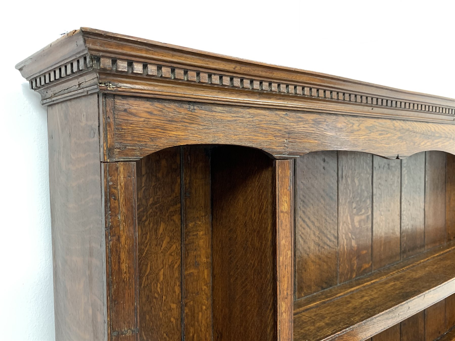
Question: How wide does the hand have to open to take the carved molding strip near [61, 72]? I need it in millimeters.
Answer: ~21mm

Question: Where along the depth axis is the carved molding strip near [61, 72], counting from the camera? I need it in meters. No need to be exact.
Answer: ~0.94m

